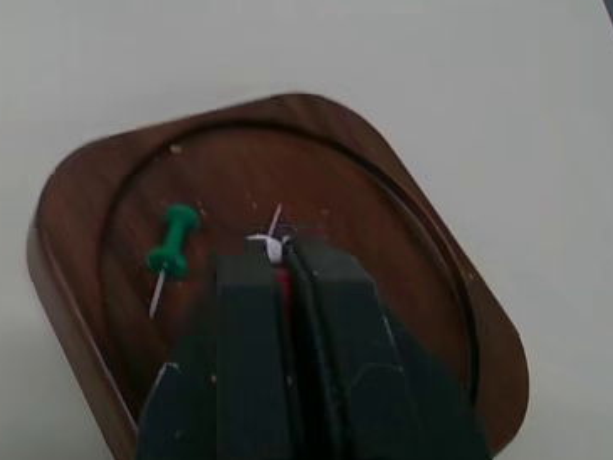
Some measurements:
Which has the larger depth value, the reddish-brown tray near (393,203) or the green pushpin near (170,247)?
The more distant is the reddish-brown tray.
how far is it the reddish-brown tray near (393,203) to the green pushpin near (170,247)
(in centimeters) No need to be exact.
I'd say 6 centimeters.
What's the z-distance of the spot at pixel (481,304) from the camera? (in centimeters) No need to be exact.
The depth is 17 centimeters.
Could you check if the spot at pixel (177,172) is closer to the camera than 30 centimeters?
yes
